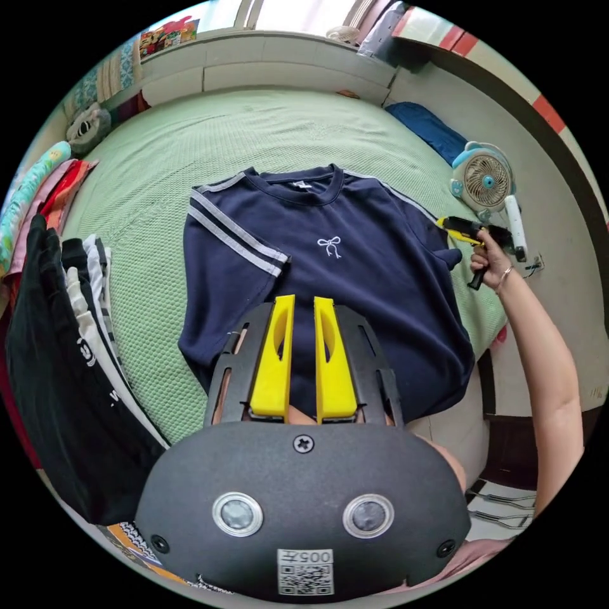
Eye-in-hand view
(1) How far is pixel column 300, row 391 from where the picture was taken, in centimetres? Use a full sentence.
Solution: Looking through the camera, pixel column 300, row 391 is about 26 centimetres away.
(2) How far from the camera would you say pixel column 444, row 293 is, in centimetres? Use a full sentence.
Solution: The image puts pixel column 444, row 293 at a depth of 34 centimetres.
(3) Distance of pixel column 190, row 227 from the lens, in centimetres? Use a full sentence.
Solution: The image puts pixel column 190, row 227 at a depth of 26 centimetres.
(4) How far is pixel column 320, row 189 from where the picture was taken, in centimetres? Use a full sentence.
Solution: The range from the camera to pixel column 320, row 189 is 35 centimetres.
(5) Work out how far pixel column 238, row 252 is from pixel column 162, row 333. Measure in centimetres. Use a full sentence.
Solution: The straight-line distance between pixel column 238, row 252 and pixel column 162, row 333 is 19 centimetres.
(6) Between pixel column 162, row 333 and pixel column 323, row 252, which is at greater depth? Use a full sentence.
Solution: In this photo, of pixel column 162, row 333 and pixel column 323, row 252, the more distant one is pixel column 323, row 252.
